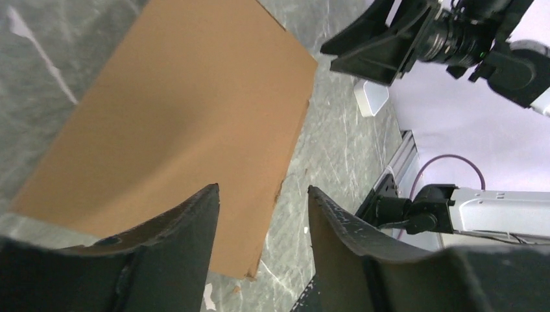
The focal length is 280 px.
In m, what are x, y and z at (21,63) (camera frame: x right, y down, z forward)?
(-0.189, -0.071, 0.207)

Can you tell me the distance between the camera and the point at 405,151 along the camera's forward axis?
28.50 inches

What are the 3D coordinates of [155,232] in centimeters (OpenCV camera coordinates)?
(-3.5, 2.2, 8.4)

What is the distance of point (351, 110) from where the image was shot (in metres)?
0.542

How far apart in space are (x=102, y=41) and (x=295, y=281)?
0.375 m

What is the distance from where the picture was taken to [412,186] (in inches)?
29.42

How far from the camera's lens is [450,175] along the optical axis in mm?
759

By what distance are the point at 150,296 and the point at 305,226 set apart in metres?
0.378

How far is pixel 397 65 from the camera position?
0.328 m

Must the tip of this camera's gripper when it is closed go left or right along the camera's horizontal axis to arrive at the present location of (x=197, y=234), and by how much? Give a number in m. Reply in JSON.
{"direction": "left", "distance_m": 0.023}

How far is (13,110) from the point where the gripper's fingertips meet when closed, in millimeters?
200

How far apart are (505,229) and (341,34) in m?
0.378

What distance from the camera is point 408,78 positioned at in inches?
27.25

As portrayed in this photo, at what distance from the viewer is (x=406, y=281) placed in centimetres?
4.6

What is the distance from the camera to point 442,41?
0.991 ft

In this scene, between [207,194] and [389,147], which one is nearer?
[207,194]

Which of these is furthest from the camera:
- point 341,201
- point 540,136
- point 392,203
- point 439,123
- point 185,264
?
point 439,123

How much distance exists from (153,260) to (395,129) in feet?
2.329

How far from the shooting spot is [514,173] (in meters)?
0.661

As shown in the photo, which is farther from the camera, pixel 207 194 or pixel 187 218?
pixel 207 194

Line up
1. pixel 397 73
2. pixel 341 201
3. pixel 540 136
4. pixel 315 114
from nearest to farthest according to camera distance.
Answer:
pixel 397 73
pixel 315 114
pixel 341 201
pixel 540 136

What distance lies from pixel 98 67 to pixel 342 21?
17.71 inches

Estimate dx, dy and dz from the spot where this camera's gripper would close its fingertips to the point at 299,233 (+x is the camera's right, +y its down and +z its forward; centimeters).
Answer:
(4.4, 9.6, 27.0)

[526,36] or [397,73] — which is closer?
[397,73]

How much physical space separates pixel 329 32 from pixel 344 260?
1.653ft

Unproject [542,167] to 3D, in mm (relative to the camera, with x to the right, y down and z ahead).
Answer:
(598, 21, 618)

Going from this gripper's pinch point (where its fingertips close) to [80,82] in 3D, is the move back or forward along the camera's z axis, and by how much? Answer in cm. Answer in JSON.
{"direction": "forward", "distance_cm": 8.4}
